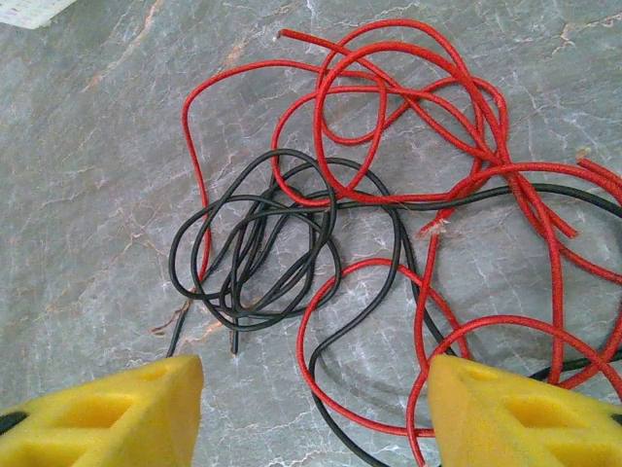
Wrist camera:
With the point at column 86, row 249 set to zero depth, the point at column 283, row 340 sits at -105 mm.
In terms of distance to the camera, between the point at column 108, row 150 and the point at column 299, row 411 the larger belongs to the point at column 108, row 150.
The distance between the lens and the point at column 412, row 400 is 156 mm.
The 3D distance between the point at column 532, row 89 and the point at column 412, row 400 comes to 143 mm.
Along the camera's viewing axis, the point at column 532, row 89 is 164 mm out.
